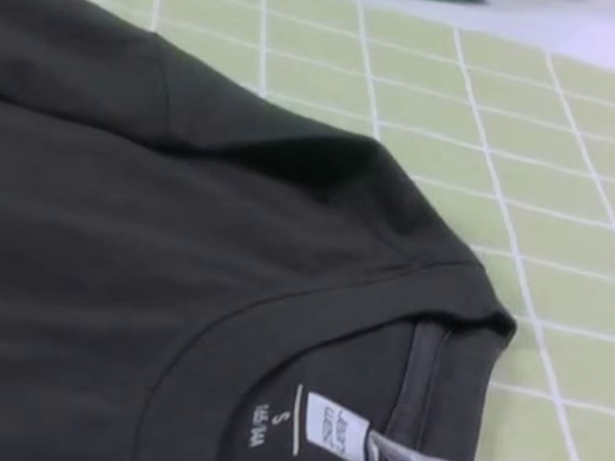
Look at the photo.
Prompt: distance from the surface at (531, 425) to the surface at (155, 170)? Use centimeters.
Response: 14.7

Prompt: distance from the surface at (187, 439) to the surface at (385, 267)? Use centimeters.
Response: 11.9

Prompt: distance from the surface at (489, 393) to the surface at (153, 442)? Use centimeters.
Response: 11.9

Prompt: Looking at this photo, is the surface at (153, 442) or the surface at (531, 425) farther from where the picture was taken?
Response: surface at (531, 425)

